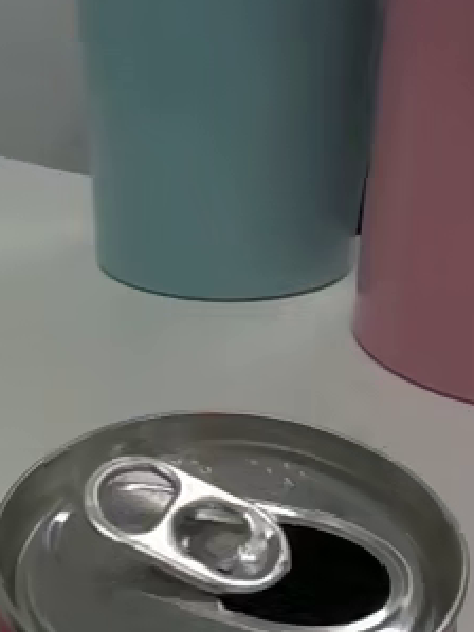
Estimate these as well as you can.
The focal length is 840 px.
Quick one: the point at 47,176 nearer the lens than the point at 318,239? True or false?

False

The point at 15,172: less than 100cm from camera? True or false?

True

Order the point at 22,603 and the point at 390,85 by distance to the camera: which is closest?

The nearer one is the point at 22,603.

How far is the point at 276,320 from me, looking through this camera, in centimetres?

About 41.6cm from the camera.

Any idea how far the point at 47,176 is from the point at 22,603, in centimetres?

It comes to 62.0cm.

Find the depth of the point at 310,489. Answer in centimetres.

The camera is 10.2cm from the point at 310,489.

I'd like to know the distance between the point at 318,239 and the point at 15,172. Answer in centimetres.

It's about 33.5cm.

